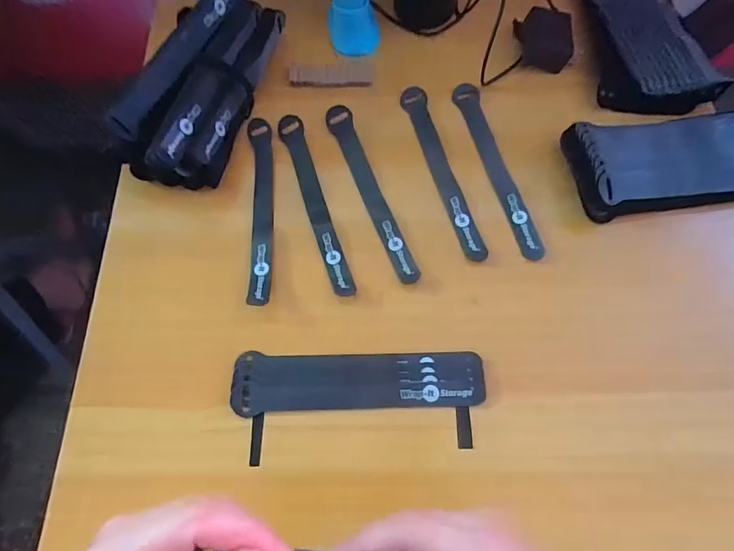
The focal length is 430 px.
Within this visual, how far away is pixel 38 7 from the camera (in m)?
0.676

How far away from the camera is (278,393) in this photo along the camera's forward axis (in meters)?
0.352

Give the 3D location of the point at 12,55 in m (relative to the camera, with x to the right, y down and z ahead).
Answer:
(-0.557, -0.345, 0.677)

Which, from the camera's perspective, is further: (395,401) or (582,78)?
(582,78)

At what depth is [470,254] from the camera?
39.0cm

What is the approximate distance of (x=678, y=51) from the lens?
47.3 cm

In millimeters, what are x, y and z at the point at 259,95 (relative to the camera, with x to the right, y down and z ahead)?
(-116, -195, 467)

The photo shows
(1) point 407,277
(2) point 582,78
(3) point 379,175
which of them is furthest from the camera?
(2) point 582,78

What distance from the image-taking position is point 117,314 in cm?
38.1

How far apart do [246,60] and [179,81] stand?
85mm

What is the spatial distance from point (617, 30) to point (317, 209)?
42.2cm

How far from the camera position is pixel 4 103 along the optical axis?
2.262 feet

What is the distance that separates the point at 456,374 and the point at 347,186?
20.5 centimetres

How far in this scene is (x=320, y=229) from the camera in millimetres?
404

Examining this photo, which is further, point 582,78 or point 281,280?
point 582,78

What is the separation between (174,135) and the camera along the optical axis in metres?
0.388

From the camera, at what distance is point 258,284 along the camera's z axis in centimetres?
37.6

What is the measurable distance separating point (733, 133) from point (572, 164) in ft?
0.549

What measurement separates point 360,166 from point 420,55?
18.0 cm

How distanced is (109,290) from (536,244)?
38.8 centimetres

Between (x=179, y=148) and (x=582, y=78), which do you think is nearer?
(x=179, y=148)

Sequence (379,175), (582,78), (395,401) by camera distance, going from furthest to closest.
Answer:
(582,78) → (379,175) → (395,401)

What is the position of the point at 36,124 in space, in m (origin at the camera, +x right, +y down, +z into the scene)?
(-0.568, -0.260, 0.741)
